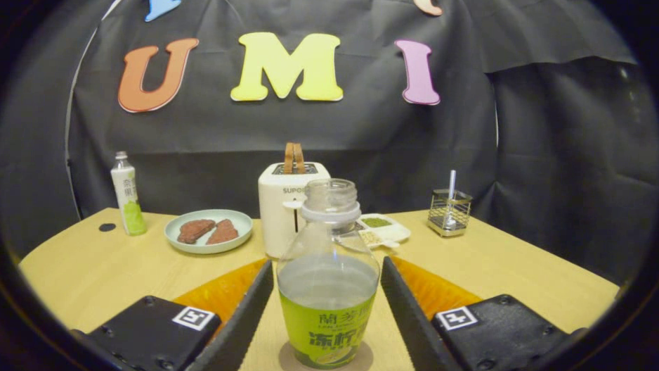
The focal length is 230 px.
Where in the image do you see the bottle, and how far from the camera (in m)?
[328,280], 0.110 m

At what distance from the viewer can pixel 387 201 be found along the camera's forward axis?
0.724 meters

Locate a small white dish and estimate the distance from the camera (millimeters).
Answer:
(383,229), 470 millimeters

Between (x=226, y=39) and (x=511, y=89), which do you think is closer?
(x=226, y=39)

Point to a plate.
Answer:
(209, 231)

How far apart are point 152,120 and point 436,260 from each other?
2.753 ft

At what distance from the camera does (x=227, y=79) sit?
0.558 meters

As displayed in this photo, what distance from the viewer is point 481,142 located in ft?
2.516

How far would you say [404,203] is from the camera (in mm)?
739

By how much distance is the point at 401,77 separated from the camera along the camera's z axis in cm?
66.6

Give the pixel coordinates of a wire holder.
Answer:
(449, 212)

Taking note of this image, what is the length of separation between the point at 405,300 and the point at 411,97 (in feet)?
2.472

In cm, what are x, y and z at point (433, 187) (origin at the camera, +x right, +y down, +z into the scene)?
(37.4, 1.3, 75.4)

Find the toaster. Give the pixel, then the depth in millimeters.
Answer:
[289,206], 328 millimeters

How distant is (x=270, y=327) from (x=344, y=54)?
2.659 feet

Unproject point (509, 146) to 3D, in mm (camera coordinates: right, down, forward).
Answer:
(772, -173, 724)

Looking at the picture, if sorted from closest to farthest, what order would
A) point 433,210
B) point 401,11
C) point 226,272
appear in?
point 226,272
point 433,210
point 401,11

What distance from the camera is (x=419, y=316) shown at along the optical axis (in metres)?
0.078

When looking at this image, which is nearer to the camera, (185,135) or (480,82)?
(185,135)

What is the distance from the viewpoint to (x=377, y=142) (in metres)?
0.683

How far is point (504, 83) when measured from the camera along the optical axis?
26.33 inches

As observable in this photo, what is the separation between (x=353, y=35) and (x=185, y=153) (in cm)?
71.1
